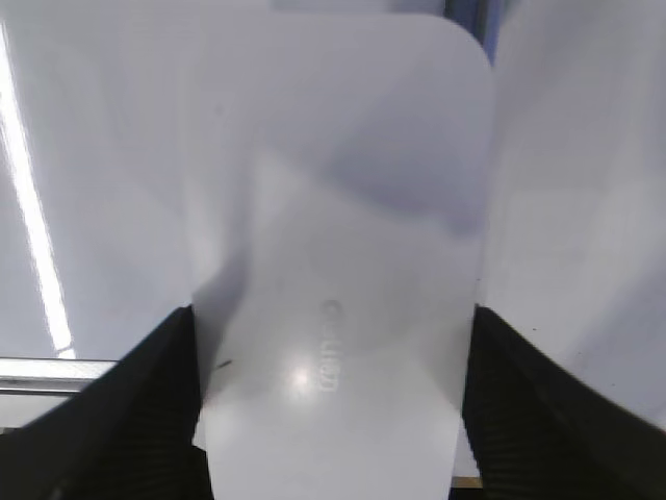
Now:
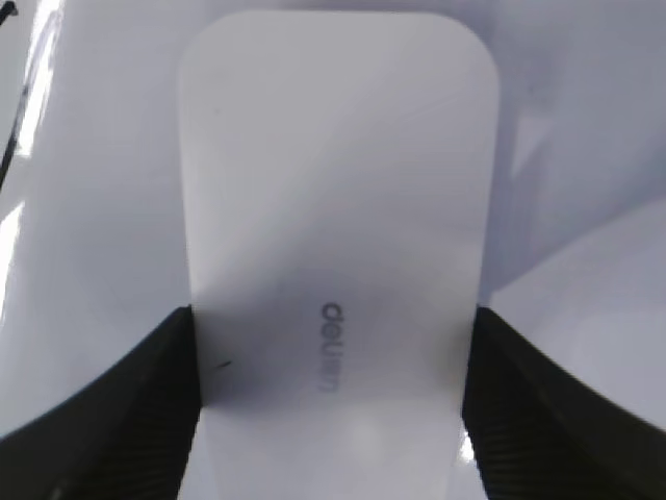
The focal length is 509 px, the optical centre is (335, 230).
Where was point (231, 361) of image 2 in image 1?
moved
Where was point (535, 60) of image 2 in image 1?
out of view
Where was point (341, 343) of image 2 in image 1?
moved
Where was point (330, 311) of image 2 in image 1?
moved
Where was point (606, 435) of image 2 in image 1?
on the gripper
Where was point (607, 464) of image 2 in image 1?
on the gripper
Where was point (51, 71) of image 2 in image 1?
out of view
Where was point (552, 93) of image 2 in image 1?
out of view
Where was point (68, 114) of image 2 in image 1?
out of view
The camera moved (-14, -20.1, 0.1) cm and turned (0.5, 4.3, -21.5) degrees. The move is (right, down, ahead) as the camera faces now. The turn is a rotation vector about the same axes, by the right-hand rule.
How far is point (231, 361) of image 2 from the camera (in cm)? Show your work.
Match in image 1: it moved, so can't triangulate
Depth ≈ 11.3 cm
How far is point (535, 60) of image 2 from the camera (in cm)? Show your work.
Match in image 1: out of view, so can't triangulate
Depth ≈ 11.5 cm
